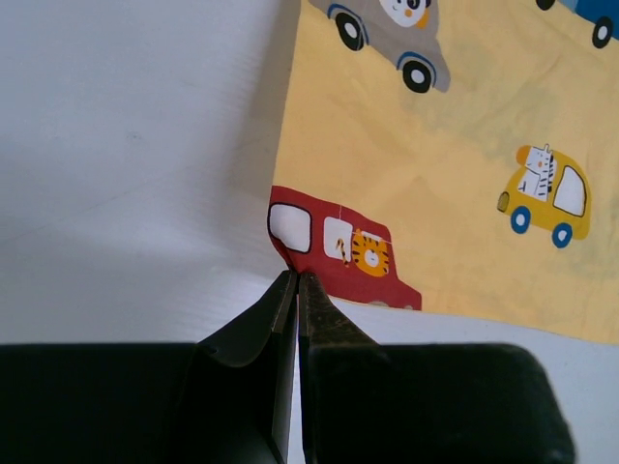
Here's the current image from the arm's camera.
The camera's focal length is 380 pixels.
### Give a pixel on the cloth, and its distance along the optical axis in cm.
435,144, 20.6 centimeters

